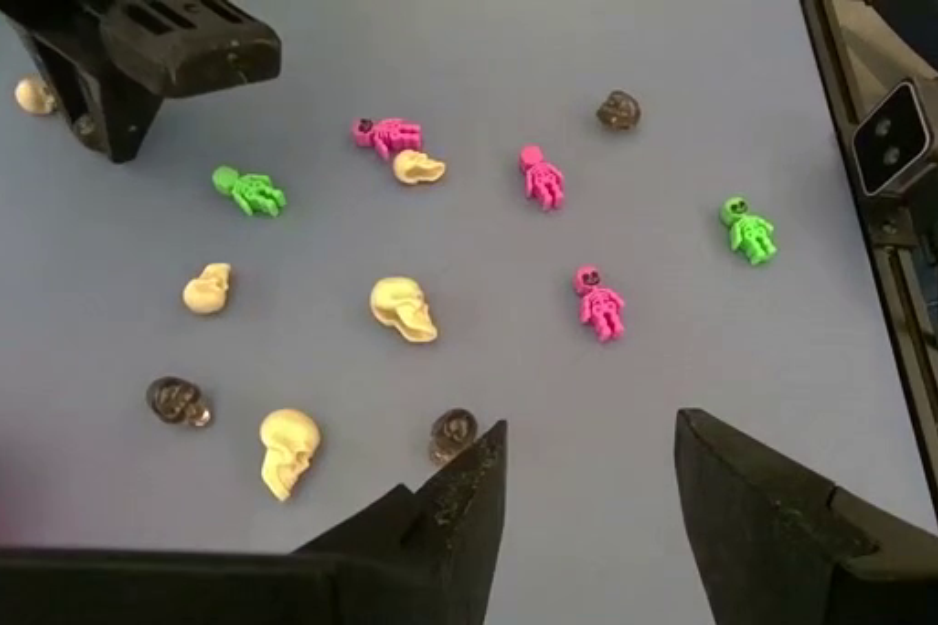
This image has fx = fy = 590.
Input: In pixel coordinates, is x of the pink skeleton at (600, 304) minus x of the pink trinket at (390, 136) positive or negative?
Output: positive
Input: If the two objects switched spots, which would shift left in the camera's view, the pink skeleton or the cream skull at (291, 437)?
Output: the pink skeleton
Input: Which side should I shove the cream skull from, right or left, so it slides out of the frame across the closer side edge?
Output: right
